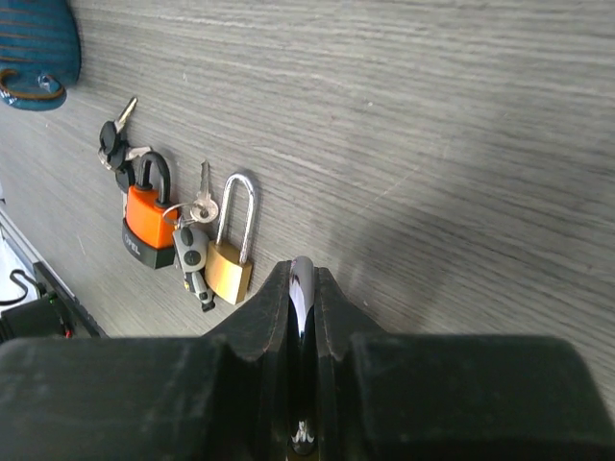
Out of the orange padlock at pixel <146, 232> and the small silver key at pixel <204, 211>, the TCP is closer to the small silver key.
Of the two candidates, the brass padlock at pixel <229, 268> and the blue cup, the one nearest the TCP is the brass padlock.
